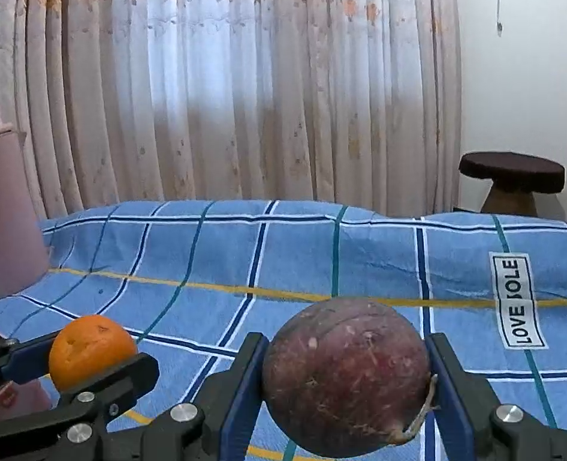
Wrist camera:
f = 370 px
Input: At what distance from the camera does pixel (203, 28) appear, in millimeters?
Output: 1123 millimeters.
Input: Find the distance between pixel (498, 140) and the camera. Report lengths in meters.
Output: 2.061 meters.
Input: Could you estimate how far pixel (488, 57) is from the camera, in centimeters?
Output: 194.1 centimeters.
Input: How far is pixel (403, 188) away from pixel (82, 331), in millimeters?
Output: 2012 millimeters.
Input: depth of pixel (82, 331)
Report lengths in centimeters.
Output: 14.6 centimeters.
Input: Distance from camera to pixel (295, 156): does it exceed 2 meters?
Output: No.
